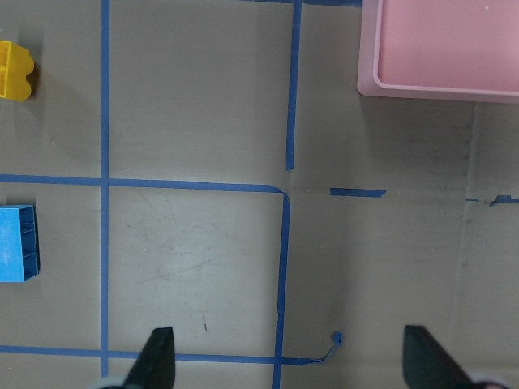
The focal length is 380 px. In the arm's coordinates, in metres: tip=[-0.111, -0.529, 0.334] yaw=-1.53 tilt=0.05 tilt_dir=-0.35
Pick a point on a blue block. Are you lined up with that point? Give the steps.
Blue block: at (19, 246)
Going straight down, the gripper lands at: (268, 222)
Offset right in the picture ≈ -0.313 m
Offset up in the picture ≈ -0.019 m
Picture right, in the arm's axes = (cos(yaw), sin(yaw)) = (cos(-1.53), sin(-1.53)) = (0.041, -0.999)
Picture up, in the arm's axes = (-sin(yaw), cos(yaw)) = (0.999, 0.041)
Move = offset right × picture right + offset up × picture up = -0.313 × (0.041, -0.999) + (-0.019) × (0.999, 0.041) = (-0.032, 0.312) m
Target = tip + move = (-0.111, -0.529) + (-0.032, 0.312) = (-0.143, -0.217) m
Length of the move = √((-0.032)² + 0.312²) = 0.314 m
Lined up (within 0.02 m)? 0.314 ≥ 0.02, so no
